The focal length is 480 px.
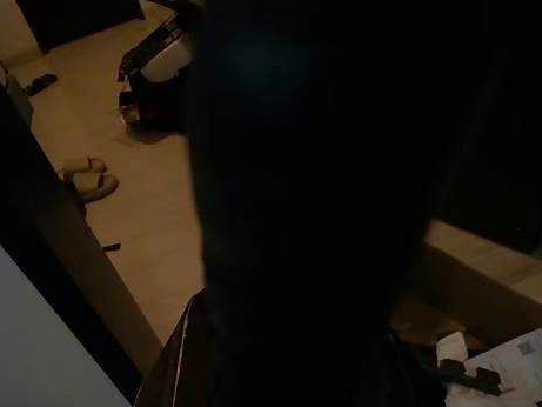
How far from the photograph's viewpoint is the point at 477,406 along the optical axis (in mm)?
658

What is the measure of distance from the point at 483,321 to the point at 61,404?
628 mm

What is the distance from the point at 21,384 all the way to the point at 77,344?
6.9 centimetres

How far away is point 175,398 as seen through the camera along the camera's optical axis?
0.224 ft

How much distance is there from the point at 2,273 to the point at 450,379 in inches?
24.03

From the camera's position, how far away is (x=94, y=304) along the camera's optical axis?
0.43 m

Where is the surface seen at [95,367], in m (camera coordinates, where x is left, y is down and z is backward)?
(0.180, 0.168, -0.474)

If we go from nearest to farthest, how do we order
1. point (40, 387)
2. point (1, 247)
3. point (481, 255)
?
1. point (1, 247)
2. point (40, 387)
3. point (481, 255)

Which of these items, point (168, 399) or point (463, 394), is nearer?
point (168, 399)

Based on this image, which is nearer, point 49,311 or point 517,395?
point 49,311

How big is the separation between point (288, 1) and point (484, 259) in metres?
1.00

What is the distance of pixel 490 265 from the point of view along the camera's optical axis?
0.94 metres

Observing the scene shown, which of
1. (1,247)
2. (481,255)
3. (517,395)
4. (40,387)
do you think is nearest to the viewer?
(1,247)

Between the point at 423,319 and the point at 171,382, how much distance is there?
0.84 m

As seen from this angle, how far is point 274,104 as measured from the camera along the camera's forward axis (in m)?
0.05

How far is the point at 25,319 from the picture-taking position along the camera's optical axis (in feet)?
1.33

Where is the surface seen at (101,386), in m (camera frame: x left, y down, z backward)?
(0.180, 0.194, -0.492)

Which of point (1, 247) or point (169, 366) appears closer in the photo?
point (169, 366)

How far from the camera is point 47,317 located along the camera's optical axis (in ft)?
1.36

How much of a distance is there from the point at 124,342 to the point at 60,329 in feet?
0.24

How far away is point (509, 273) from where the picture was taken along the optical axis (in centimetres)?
91.8

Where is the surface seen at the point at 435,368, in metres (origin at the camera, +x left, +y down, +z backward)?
(-0.243, 0.247, -0.731)

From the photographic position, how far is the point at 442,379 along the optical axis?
71.5cm
